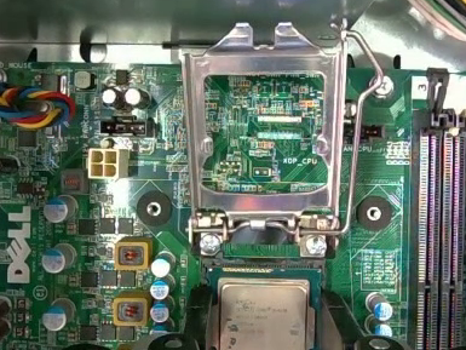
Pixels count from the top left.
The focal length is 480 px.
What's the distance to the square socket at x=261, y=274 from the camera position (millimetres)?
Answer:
160
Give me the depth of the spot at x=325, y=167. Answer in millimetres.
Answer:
163
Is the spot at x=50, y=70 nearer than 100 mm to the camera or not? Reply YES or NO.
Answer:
NO
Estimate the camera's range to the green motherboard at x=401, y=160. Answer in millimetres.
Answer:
162
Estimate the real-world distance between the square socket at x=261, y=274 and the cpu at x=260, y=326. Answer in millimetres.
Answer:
17
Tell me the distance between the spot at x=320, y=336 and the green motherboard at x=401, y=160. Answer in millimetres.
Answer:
64
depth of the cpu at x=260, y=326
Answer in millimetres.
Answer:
158
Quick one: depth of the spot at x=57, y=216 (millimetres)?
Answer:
160
